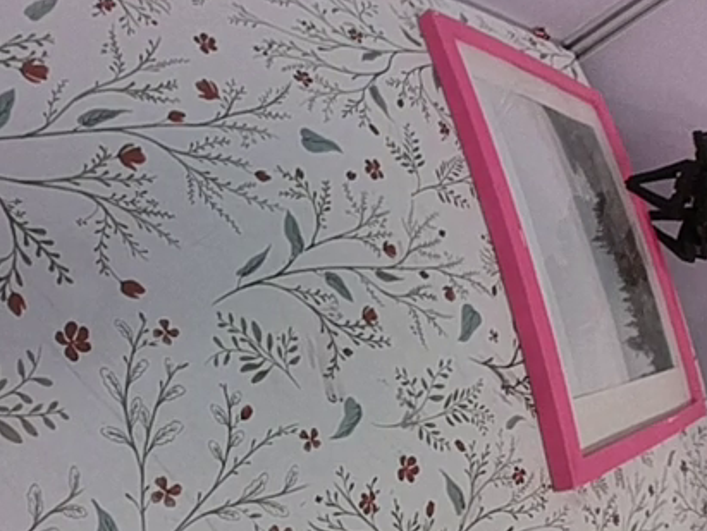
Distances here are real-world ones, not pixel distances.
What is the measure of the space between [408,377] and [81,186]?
0.708 ft

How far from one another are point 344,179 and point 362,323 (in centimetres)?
9.8

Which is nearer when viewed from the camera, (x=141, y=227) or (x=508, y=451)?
(x=141, y=227)

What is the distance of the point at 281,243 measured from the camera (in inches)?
12.99

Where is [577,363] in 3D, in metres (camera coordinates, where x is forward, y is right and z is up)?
(0.460, 0.187, -0.080)

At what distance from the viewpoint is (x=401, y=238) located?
0.393 metres

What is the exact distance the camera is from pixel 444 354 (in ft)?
1.236

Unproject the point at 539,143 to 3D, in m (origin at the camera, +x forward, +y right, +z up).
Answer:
(0.561, 0.186, 0.123)

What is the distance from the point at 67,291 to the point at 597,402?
1.360 feet

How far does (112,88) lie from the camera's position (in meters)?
0.299

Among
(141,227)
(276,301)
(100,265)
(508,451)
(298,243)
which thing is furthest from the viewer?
(508,451)

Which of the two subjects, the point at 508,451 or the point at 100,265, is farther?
the point at 508,451

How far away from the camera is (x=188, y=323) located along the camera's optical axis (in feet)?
0.908

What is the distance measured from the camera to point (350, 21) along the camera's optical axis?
0.457 meters

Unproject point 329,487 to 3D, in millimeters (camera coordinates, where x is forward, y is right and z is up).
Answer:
(289, -12, -115)

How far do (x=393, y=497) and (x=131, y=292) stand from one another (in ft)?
0.591

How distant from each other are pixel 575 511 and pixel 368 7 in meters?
0.453

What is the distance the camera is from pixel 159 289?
27.4 centimetres

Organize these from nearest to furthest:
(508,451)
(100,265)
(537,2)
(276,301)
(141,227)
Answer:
(100,265)
(141,227)
(276,301)
(508,451)
(537,2)

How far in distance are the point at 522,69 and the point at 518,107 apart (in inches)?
2.93

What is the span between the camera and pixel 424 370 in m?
0.361

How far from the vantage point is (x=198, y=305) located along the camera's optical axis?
0.284m

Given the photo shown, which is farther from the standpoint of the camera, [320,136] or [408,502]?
[320,136]
